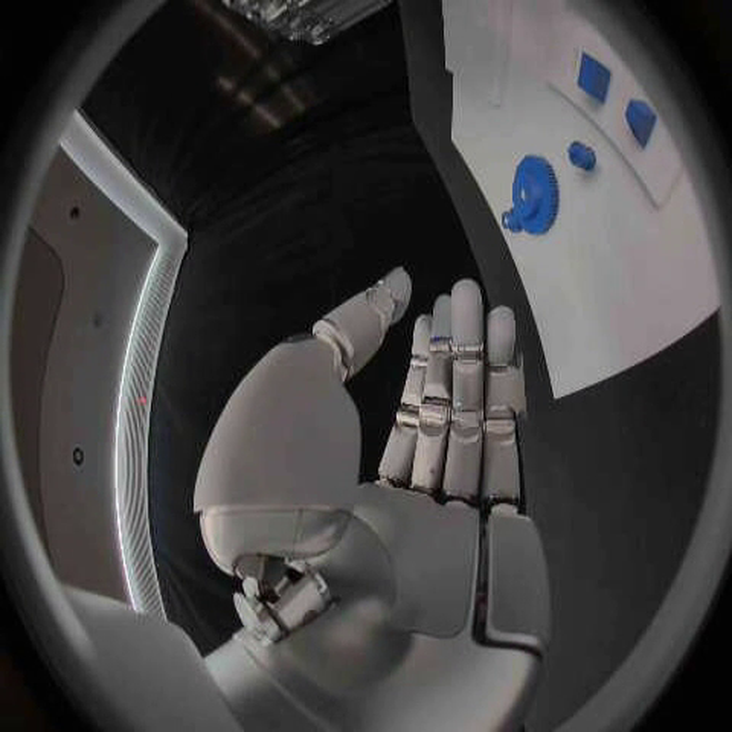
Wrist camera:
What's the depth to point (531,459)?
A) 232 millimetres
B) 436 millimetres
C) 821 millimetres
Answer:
A)
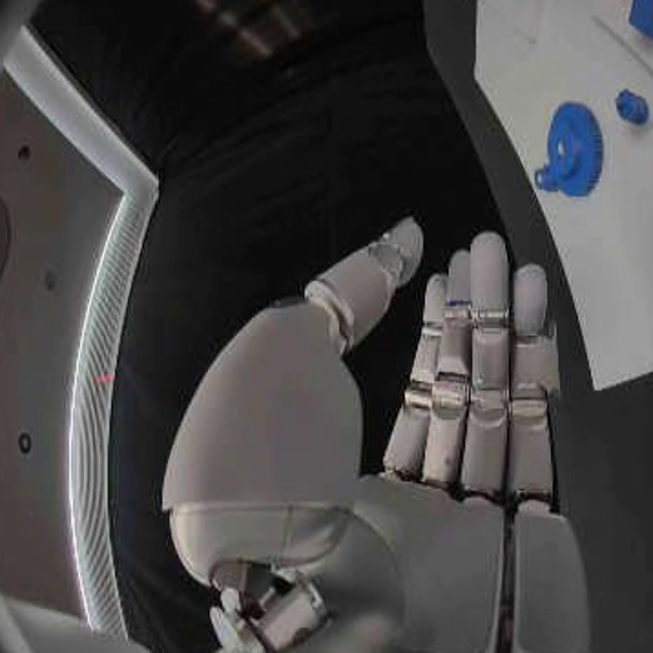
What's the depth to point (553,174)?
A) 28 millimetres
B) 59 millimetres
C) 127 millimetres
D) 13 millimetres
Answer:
C)
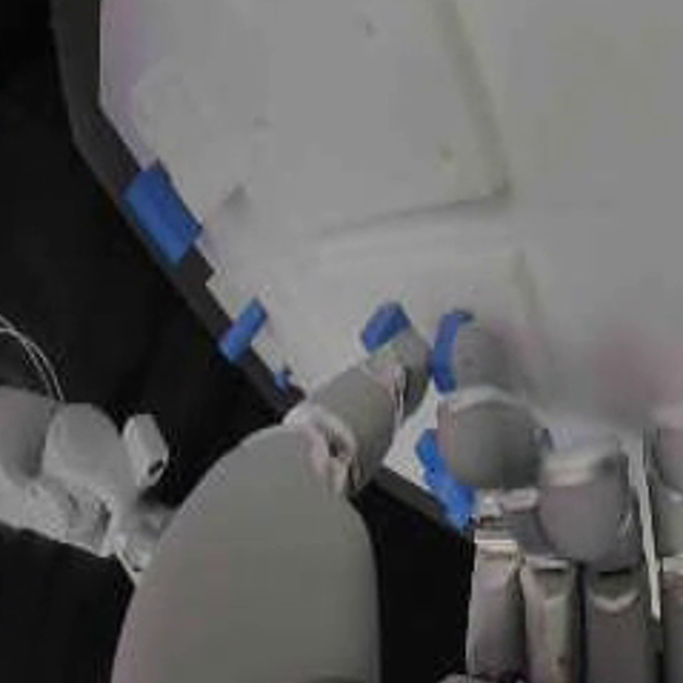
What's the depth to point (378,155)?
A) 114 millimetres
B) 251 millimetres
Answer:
A)
